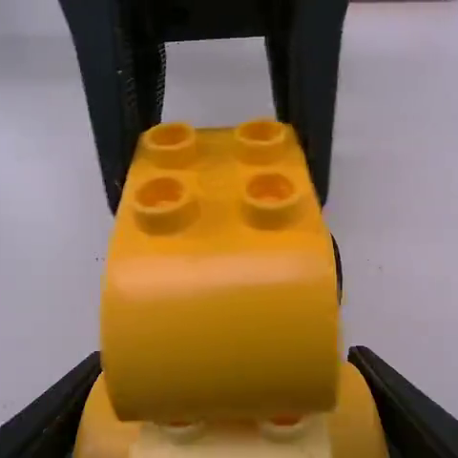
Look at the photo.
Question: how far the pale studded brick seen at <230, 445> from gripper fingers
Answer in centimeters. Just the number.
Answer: 3.6

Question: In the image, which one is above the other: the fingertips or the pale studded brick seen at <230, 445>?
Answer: the fingertips

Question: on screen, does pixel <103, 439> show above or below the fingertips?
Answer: below

